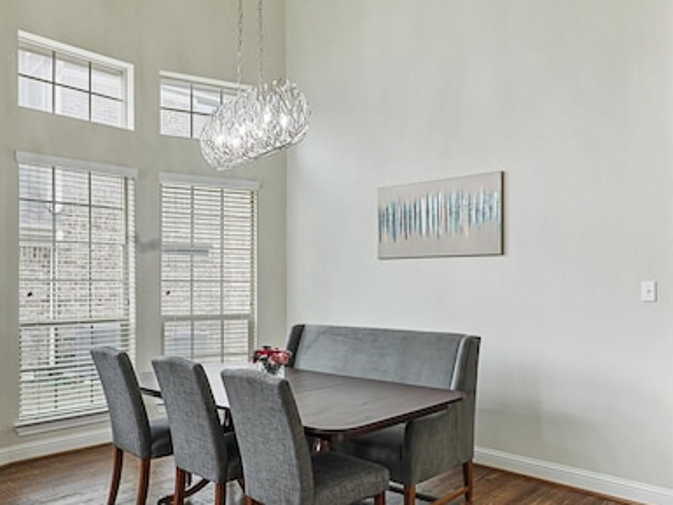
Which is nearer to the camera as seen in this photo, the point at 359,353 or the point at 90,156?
the point at 359,353

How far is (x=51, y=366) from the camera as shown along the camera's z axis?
15.4 feet

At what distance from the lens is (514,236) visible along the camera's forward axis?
13.0ft

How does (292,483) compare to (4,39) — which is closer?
(292,483)

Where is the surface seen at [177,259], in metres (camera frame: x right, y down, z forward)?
(-1.32, 0.06, 5.28)

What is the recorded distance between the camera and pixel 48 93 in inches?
186

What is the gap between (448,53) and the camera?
442 centimetres

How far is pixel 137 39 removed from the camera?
510cm

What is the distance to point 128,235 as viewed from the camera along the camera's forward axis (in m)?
5.03

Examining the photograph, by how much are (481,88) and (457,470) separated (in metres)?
2.64

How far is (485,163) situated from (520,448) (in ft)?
6.39

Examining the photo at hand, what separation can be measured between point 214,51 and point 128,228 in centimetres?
176

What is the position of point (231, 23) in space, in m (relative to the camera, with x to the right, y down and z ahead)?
(-0.92, -2.05, 5.63)

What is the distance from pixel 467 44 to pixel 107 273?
325 cm

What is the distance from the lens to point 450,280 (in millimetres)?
4366

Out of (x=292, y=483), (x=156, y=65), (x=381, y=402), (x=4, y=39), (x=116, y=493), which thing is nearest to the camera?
(x=292, y=483)

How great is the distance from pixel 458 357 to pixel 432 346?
0.89 feet

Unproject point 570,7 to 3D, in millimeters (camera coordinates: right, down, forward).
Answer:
(1473, -1532, 3705)

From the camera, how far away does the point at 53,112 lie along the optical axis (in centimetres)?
471

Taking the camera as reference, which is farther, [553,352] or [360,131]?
[360,131]

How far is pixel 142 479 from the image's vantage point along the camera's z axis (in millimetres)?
3282

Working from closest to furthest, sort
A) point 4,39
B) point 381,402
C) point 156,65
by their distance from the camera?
point 381,402, point 4,39, point 156,65

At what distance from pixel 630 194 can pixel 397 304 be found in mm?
1967
